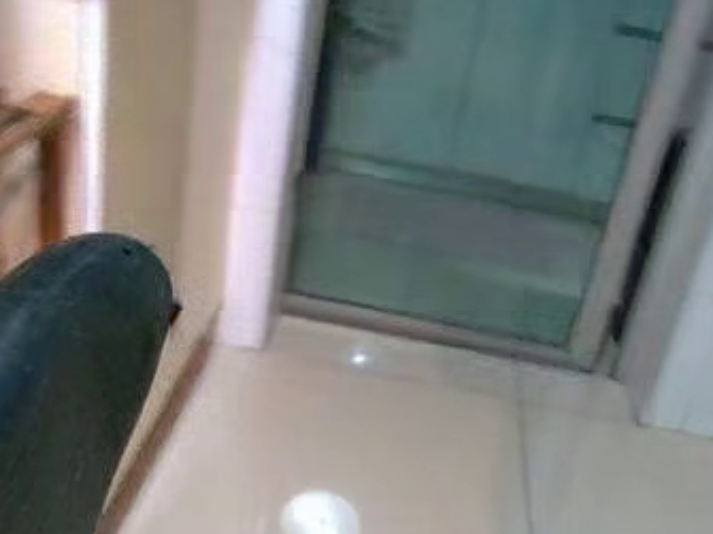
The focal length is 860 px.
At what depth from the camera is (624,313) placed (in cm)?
141.0

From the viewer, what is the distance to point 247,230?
1.274 m

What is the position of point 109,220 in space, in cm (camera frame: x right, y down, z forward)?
(-23.6, -4.5, 83.5)

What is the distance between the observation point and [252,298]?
1.325 meters

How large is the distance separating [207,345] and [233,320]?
0.189 feet

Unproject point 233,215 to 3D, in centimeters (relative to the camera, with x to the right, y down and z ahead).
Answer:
(-17.8, -7.5, 125.8)

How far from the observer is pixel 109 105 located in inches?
30.62

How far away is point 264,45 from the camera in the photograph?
1.160 meters

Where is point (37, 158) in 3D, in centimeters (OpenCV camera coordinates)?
(-27.9, -9.6, 76.1)

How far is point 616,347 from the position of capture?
4.707 ft

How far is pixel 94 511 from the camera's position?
86mm

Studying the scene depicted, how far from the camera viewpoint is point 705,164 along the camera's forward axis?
1.216m

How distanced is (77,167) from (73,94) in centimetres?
6.6

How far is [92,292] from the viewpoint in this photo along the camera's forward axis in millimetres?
84

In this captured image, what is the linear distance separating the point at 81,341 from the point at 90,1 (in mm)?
709
